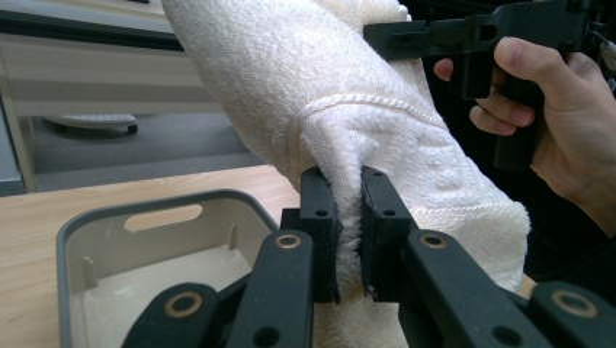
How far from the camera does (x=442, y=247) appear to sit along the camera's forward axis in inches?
2.68

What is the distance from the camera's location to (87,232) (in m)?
0.31

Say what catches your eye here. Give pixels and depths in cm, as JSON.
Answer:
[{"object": "terry cloth", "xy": [407, 145], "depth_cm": 12.2}, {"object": "tub", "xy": [102, 218], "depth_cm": 31.5}]

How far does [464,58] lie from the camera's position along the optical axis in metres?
0.21

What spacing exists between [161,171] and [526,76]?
1639 millimetres

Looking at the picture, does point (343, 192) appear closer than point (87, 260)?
Yes

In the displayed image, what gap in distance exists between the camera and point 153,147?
1.75 m

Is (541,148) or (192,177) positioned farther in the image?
(192,177)

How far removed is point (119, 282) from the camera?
342mm

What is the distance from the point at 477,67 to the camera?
0.676ft

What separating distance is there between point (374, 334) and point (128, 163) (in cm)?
174.9

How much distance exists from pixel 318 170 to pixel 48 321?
343 mm

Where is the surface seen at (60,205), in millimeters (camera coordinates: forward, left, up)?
(428, 339, -42)

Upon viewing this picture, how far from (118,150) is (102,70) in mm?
566

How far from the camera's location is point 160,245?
14.49 inches

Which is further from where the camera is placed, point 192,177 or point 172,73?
point 172,73

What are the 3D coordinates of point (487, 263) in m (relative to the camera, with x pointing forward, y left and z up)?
(0.126, -0.072, -0.036)

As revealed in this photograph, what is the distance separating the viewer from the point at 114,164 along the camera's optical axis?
1.53 metres
